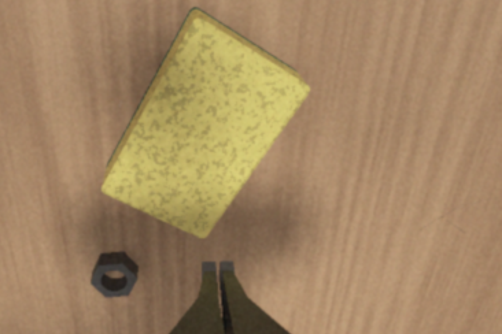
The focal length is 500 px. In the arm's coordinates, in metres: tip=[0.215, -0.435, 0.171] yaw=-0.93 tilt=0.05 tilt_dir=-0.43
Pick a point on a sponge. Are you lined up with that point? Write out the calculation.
Sponge: at (202, 125)
Going straight down, the gripper lands at: (199, 152)
Gap right in the image ≈ 0.002 m
Gap up in the image ≈ 0.014 m
Image right, in the arm's axes = (cos(yaw), sin(yaw)) = (cos(-0.93), sin(-0.93)) = (0.598, -0.802)
Image up, in the arm's axes = (-sin(yaw), cos(yaw)) = (0.802, 0.598)
Move = gap right · image right + gap up · image up = 0.002 · (0.598, -0.802) + 0.014 · (0.802, 0.598) = (0.012, 0.007) m
New position = tip + move = (0.215, -0.435) + (0.012, 0.007) = (0.227, -0.428) m
Length of the move = √(0.012² + 0.007²) = 0.014 m
Lined up (within 0.02 m)? 0.014 < 0.02, so yes
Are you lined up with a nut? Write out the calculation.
Nut: at (110, 282)
Going straight down, the gripper lands at: (199, 152)
Gap right in the image ≈ -0.056 m
Gap up in the image ≈ -0.100 m
Image right, in the arm's axes = (cos(yaw), sin(yaw)) = (cos(-0.93), sin(-0.93)) = (0.598, -0.802)
Image up, in the arm's axes = (-sin(yaw), cos(yaw)) = (0.802, 0.598)
Move = gap right · image right + gap up · image up = -0.056 · (0.598, -0.802) + (-0.100) · (0.802, 0.598) = (-0.114, -0.015) m
New position = tip + move = (0.215, -0.435) + (-0.114, -0.015) = (0.101, -0.450) m
Length of the move = √((-0.114)² + (-0.015)²) = 0.115 m
Lined up (within 0.02 m)? 0.115 ≥ 0.02, so no
